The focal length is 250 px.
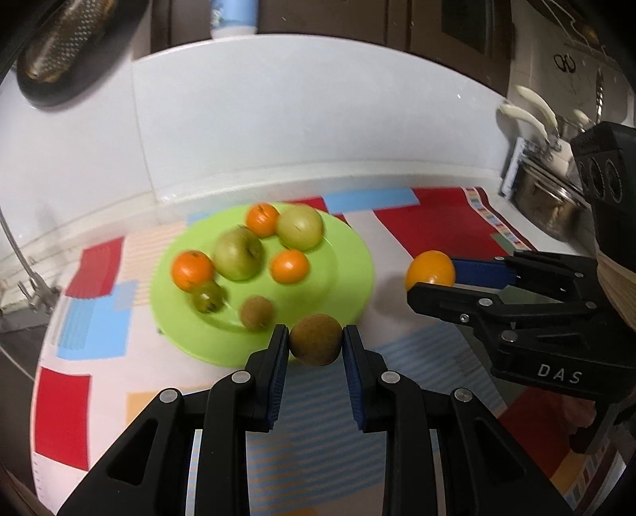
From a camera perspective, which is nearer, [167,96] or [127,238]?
[167,96]

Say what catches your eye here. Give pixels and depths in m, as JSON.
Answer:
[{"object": "patterned mat", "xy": [457, 226], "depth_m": 0.320}, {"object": "green plate", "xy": [354, 254], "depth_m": 0.240}, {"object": "small brown fruit", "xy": [316, 344], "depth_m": 0.109}]

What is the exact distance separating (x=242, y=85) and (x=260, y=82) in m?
0.022

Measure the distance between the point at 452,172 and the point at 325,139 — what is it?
0.860ft

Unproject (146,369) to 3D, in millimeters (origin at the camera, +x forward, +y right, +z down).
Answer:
(154, -140, 83)

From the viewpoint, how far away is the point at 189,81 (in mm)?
191

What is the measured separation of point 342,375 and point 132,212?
1.069ft

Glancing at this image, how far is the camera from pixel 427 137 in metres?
0.338

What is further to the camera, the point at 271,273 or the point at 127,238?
the point at 127,238

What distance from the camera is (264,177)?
309 millimetres

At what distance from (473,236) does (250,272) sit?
0.312 m

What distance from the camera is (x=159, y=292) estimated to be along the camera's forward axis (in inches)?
7.61

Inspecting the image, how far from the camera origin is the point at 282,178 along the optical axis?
0.314 meters

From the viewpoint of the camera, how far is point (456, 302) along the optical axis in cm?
11.0

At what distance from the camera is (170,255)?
23.0 centimetres

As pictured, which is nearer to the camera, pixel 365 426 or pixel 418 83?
pixel 365 426

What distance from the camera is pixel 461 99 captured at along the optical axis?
0.295m

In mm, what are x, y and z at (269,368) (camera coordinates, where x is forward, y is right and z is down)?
(90, -18, 39)
